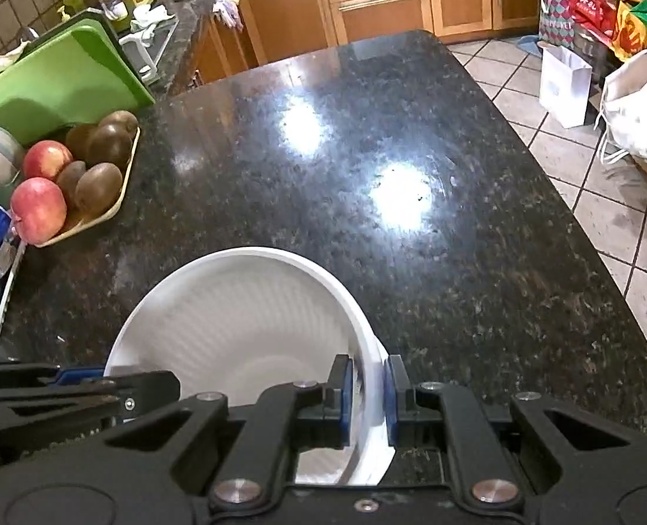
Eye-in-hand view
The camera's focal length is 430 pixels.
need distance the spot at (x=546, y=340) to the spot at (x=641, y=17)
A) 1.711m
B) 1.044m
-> A
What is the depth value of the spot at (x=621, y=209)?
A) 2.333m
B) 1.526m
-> B
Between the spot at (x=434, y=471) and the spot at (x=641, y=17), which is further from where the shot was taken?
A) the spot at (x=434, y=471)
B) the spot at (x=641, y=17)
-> B
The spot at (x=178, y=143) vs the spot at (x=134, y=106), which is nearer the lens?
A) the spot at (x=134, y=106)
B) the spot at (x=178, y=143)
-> B
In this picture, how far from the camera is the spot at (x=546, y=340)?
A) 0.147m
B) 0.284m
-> B
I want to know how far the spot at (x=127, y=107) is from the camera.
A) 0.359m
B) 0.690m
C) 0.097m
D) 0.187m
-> B
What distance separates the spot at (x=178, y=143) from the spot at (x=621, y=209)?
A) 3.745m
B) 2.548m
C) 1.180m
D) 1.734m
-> D
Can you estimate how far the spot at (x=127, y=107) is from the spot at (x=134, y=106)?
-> 0.015m
